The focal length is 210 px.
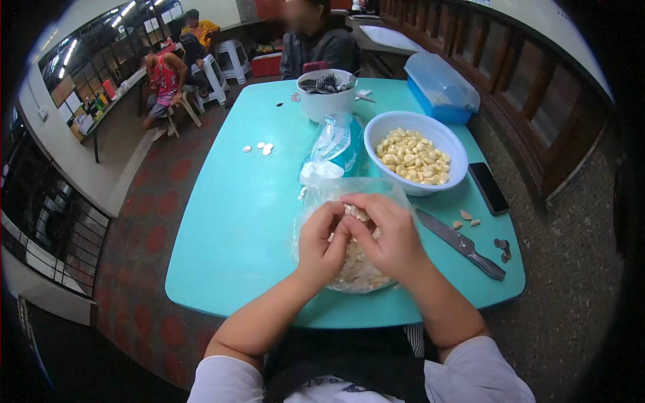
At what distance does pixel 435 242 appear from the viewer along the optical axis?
38.2 cm

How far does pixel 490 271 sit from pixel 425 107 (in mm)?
573

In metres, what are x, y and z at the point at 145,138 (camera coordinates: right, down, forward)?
(-2.132, -0.862, 1.813)

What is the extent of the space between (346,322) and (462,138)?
65.5 centimetres

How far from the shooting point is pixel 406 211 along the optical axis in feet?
0.745

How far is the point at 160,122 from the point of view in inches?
68.12

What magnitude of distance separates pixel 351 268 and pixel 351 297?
68mm

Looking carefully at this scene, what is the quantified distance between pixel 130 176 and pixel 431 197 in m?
2.729

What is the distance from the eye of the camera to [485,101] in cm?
43.6

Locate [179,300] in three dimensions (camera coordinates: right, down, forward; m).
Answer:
(-0.303, 0.208, 0.351)

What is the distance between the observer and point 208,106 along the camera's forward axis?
2.109 meters

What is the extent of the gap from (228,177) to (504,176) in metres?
0.838

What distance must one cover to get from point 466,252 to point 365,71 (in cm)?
213.5

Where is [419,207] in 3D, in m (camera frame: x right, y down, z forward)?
(0.237, -0.001, 0.431)

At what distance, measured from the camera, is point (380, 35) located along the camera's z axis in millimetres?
739

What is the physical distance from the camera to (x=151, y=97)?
1.535m

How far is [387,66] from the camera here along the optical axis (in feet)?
4.266

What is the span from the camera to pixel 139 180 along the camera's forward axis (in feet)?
5.195
